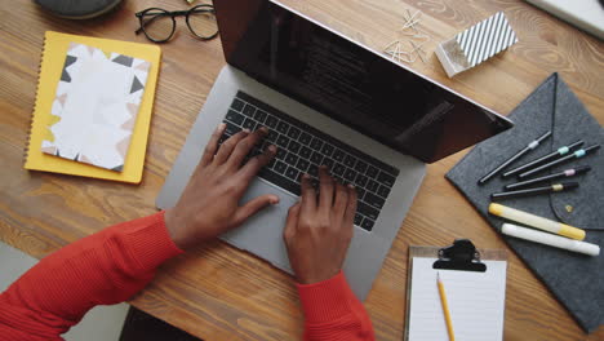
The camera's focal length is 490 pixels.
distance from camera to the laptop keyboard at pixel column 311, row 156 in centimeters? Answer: 73.0cm
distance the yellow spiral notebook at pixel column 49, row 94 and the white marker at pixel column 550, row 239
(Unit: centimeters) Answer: 78.8cm
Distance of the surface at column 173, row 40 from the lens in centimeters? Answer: 76.0cm
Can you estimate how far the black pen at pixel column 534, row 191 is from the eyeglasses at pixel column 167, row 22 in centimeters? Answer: 62.4cm
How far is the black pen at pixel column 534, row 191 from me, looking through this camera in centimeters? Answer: 74.8cm
